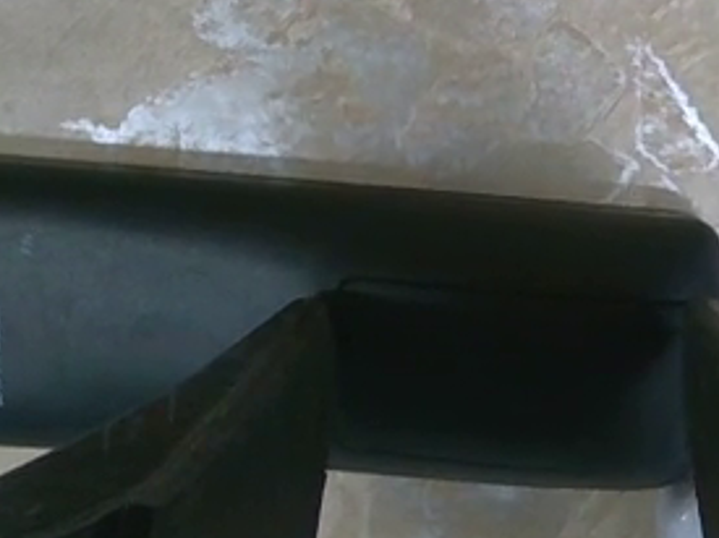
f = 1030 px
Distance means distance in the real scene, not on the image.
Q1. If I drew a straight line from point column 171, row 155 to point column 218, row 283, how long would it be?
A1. The vector from point column 171, row 155 to point column 218, row 283 has a length of 2.5 cm.

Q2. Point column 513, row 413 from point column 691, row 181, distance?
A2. The estimated distance from point column 691, row 181 to point column 513, row 413 is 4.9 cm.

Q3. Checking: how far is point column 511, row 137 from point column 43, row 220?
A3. Measured in 3D, the distance from point column 511, row 137 to point column 43, row 220 is 7.3 cm.

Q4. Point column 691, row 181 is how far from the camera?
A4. In camera coordinates, point column 691, row 181 has a depth of 16.6 cm.

